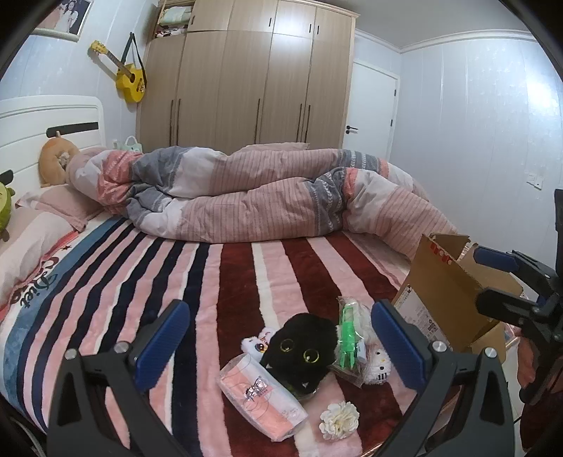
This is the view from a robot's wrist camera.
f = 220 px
**What's the straight distance from pixel x=296, y=296 over to pixel x=187, y=107, in cm?**
205.4 cm

**Pixel x=425, y=381 or pixel x=296, y=296: which one is nearer the camera?**
pixel x=425, y=381

**Range to pixel x=320, y=68, in cm?**
162.9 cm

**How far does pixel x=135, y=249 lie from the point of view of this shot, in cm?**
46.9 cm

**Estimate how far pixel x=425, y=381 lies from pixel x=128, y=322 in the physical scene. Report lengths in cm.**
38.9 cm

**distance from camera to pixel x=128, y=322, in cm?**
27.5 cm

**Between pixel x=187, y=107 and pixel x=354, y=348, what's closest to the camera?**
pixel x=354, y=348

